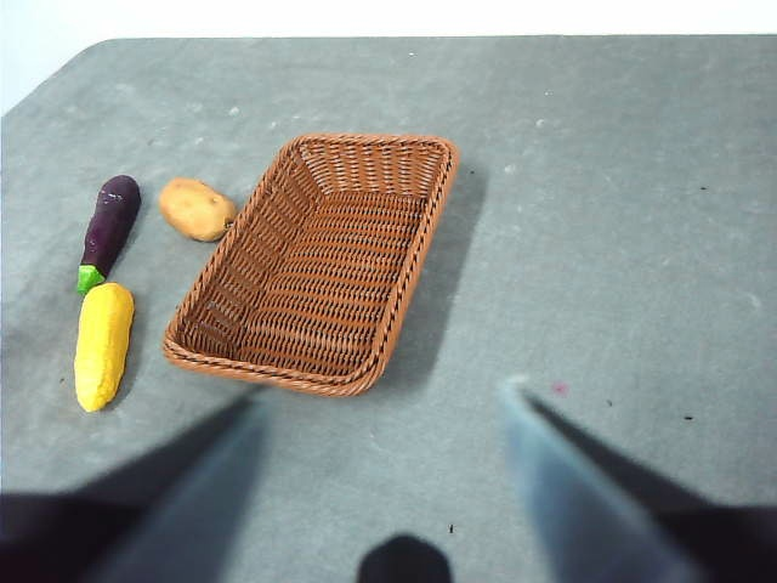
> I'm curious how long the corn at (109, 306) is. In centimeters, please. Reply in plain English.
The actual length of the corn at (109, 306) is close to 12.3 cm.
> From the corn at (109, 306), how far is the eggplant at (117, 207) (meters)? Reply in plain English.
As the crow flies, the corn at (109, 306) to the eggplant at (117, 207) is 0.157 m.
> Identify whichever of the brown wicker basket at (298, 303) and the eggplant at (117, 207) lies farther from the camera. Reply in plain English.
Between the brown wicker basket at (298, 303) and the eggplant at (117, 207), the greater distance from the camera belongs to the eggplant.
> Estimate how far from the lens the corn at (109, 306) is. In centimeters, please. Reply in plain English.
In this image, the depth of the corn at (109, 306) is roughly 51.0 cm.
